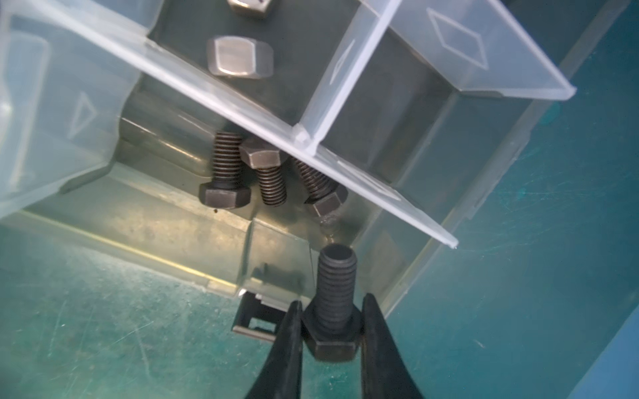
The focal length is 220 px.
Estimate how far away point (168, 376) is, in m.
0.16
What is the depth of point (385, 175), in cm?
13.8
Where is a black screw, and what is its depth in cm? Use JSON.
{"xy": [338, 259], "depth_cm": 7.4}
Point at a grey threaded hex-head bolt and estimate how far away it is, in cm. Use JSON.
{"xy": [223, 193], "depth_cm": 10.8}
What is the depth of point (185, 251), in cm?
9.5
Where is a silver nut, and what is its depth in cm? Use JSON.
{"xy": [240, 57], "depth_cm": 8.7}
